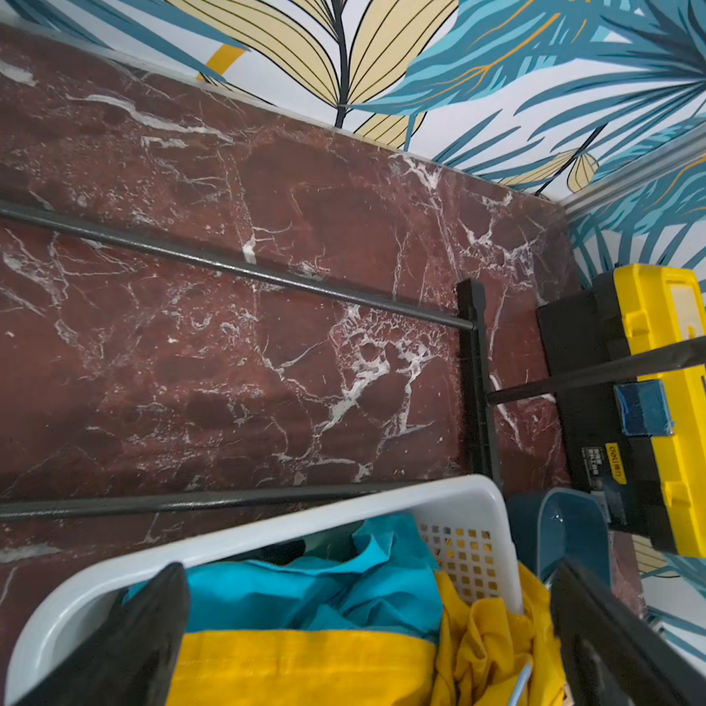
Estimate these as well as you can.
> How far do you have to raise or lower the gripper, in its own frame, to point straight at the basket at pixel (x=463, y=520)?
You'd move 222mm down.
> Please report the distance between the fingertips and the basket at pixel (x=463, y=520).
The basket at pixel (x=463, y=520) is 319mm away.
